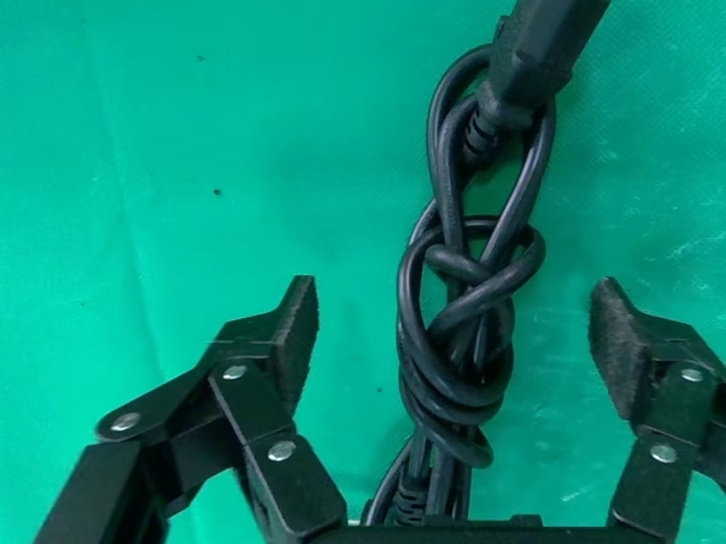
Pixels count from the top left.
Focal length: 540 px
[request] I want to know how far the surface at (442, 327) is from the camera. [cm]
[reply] 14.6 centimeters
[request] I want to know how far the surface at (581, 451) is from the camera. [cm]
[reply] 17.8 centimeters
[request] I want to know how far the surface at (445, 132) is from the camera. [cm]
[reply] 14.4 centimeters
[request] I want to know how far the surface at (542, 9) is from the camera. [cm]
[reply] 11.0 centimeters
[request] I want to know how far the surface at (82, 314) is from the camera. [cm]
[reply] 23.8 centimeters
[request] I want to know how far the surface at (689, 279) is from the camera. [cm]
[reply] 15.1 centimeters
